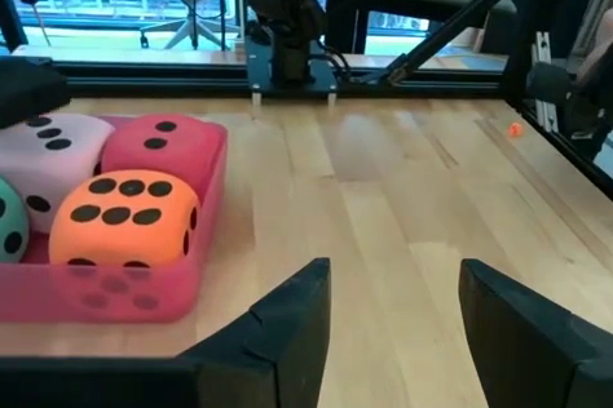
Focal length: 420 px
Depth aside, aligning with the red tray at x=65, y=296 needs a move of 0.202 m left and 0.096 m down.
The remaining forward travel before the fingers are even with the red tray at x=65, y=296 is 0.141 m.
